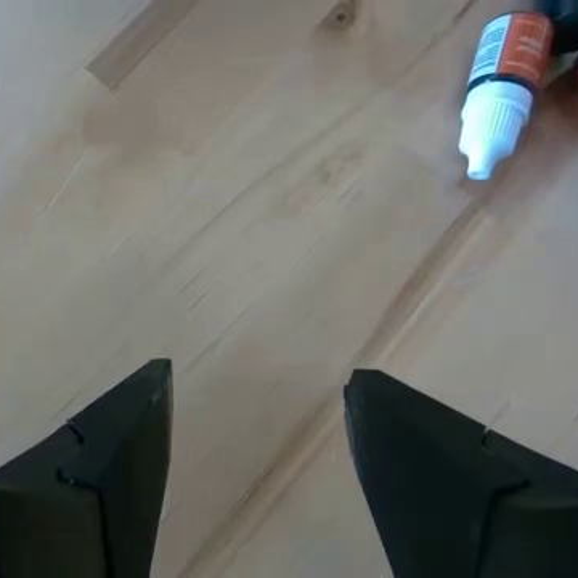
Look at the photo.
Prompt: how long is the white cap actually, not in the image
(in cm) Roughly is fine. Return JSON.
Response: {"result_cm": 3}

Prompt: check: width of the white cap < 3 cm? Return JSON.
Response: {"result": true}

